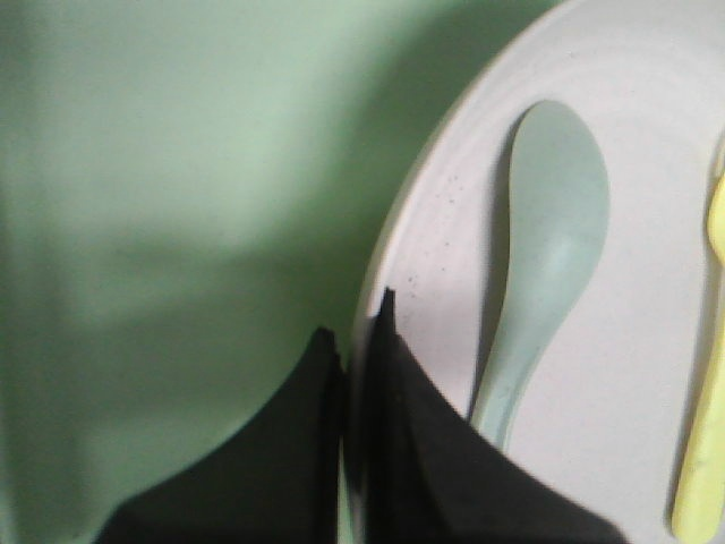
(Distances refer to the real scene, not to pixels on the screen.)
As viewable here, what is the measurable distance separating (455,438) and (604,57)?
5.39 inches

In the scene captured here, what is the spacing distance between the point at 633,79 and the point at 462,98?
0.082 meters

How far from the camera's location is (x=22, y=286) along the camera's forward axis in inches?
4.45

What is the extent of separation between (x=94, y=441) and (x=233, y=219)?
0.061 m

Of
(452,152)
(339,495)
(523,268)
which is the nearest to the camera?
(339,495)

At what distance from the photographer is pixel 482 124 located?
150 mm

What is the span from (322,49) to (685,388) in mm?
189

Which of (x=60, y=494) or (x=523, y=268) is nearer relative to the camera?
(x=60, y=494)

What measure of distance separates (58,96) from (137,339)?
5.7cm

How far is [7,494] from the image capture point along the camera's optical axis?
114mm

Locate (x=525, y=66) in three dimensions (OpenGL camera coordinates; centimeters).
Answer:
(4.4, 4.9, -15.2)

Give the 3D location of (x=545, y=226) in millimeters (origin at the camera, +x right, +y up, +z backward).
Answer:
(56, 6, -171)

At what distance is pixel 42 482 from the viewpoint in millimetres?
118

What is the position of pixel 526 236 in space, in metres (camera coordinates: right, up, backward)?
(0.050, 0.003, -0.170)

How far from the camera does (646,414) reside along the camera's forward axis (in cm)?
21.2

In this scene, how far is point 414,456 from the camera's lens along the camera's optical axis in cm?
7.4

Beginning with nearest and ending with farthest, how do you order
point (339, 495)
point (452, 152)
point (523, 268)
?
point (339, 495), point (452, 152), point (523, 268)

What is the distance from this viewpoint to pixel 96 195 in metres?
0.127

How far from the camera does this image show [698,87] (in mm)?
193

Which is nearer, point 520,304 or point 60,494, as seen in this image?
point 60,494

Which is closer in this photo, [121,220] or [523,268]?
[121,220]

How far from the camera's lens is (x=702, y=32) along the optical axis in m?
0.183

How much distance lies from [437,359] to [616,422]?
89 mm
